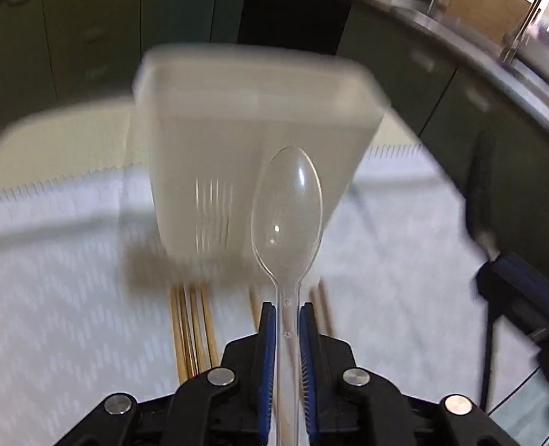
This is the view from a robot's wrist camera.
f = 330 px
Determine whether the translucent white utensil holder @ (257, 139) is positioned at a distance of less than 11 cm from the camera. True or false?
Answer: false
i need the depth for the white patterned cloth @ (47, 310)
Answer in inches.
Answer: approx. 8.8 in
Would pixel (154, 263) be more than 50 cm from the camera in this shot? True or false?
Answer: false
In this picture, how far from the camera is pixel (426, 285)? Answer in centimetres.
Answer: approx. 30.8 cm
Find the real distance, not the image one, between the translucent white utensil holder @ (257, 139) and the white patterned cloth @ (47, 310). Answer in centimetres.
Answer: approx. 22.3 cm
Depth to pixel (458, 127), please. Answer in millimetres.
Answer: approx. 756 mm
